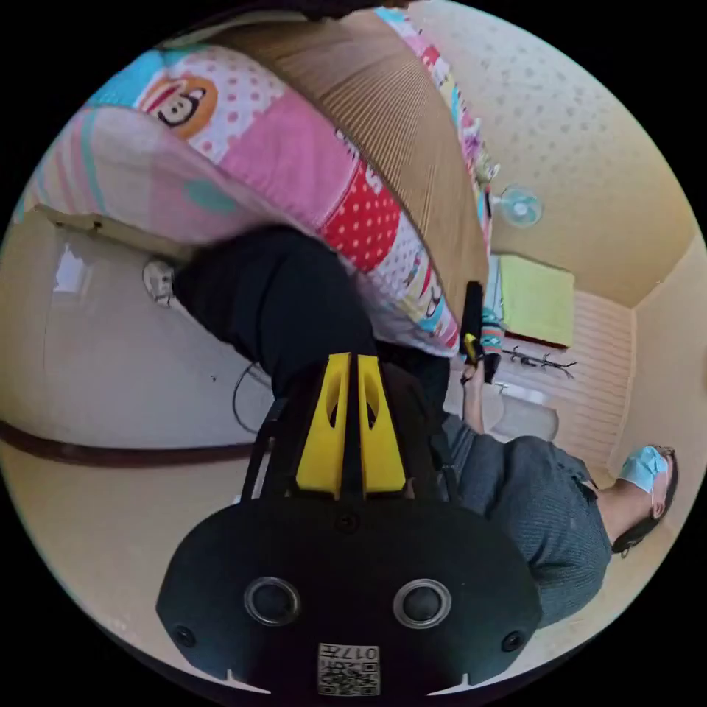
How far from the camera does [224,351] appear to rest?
2.283 feet

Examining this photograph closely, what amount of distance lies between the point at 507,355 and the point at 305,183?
2.66 meters

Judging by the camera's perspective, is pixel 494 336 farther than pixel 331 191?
Yes

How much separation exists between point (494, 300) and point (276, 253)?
2389 millimetres

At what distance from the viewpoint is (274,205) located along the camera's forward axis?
0.14 m

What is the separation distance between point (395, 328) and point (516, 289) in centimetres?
220.1

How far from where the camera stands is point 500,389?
6.863ft

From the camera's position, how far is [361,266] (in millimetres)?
253

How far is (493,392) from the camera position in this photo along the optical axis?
214.3 cm

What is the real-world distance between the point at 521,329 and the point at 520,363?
0.44 metres

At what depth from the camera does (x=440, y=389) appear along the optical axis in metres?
0.69

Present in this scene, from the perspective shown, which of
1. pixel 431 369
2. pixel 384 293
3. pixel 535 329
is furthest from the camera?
pixel 535 329

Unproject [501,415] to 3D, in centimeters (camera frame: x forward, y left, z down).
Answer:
(205.1, -172.4, 64.3)

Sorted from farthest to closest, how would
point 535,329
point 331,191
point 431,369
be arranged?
point 535,329 > point 431,369 > point 331,191

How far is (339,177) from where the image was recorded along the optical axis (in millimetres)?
161

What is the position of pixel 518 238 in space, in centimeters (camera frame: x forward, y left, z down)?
(151.7, -168.0, -125.7)

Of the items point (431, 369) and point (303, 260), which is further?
point (431, 369)

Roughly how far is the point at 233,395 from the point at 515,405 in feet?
8.77

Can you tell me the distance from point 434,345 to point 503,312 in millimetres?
1848

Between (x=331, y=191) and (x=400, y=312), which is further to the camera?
(x=400, y=312)

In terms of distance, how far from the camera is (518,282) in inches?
69.75

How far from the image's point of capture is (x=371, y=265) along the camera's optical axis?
0.26 metres

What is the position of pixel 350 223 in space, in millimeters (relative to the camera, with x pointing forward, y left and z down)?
(199, 5, -151)
